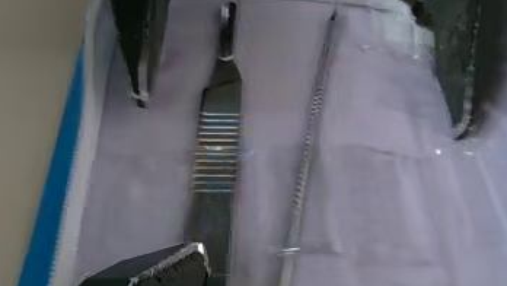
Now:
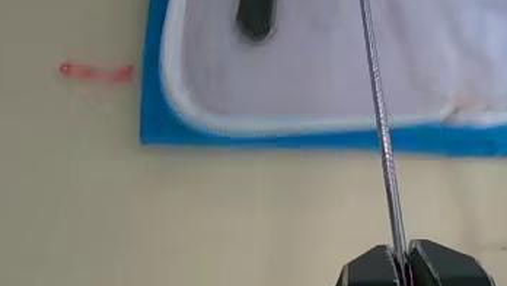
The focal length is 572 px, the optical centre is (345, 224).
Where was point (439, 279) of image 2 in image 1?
on the gripper
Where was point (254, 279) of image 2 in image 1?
out of view
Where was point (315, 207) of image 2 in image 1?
out of view
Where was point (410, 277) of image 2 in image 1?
on the gripper
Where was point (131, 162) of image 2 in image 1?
out of view
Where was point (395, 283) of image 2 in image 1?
on the gripper
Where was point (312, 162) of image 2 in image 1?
out of view
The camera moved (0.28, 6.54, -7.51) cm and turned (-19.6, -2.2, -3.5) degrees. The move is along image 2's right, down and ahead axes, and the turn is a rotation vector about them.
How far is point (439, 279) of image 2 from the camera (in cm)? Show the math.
Same point in image 1: it moves with the camera, so can't triangulate
Depth by eye ≈ 7.6 cm
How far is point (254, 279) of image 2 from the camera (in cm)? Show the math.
Same point in image 1: out of view, so can't triangulate
Depth by eye ≈ 14.8 cm
